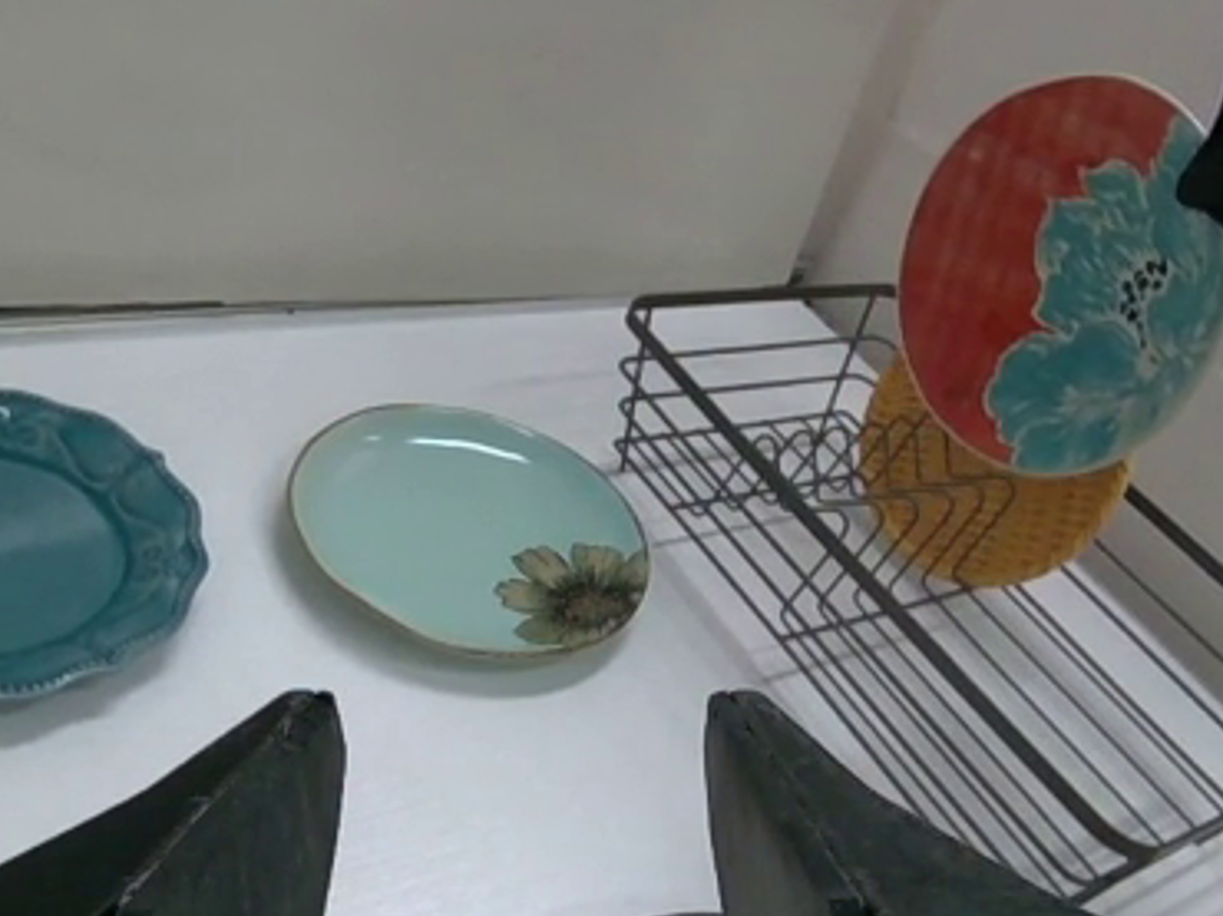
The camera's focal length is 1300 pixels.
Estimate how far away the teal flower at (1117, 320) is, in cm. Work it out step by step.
Physical size ≈ 18.4 cm
Endpoints: (1067, 471), (1184, 119)
Size in the image = √((1184 − 1067)² + (471 − 119)²) = 371 px
Distance from the camera = focal length × physical size / size in the image = 1300 × 18.4 / 371 = 64.5 cm
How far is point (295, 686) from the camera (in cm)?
59.8
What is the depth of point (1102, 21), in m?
0.868
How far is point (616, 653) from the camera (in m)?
0.682
